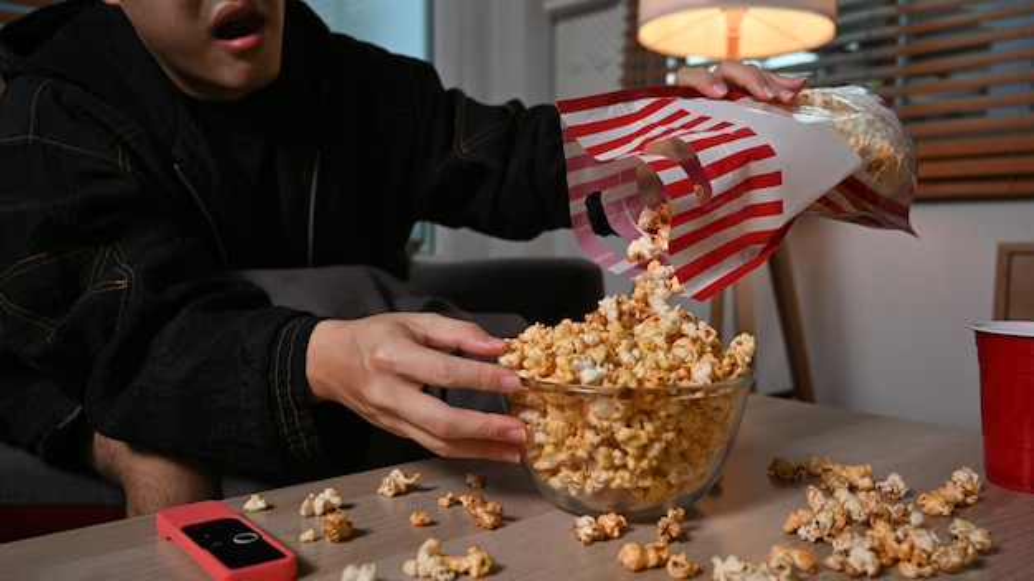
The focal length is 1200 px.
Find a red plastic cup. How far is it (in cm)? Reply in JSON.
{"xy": [1006, 401], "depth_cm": 90.7}
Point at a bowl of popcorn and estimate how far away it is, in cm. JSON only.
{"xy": [628, 401], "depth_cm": 78.9}
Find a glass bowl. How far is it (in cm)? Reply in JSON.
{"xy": [628, 443], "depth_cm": 79.3}
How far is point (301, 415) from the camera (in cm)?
94.3
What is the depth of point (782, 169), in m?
0.95
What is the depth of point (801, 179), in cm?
95.5
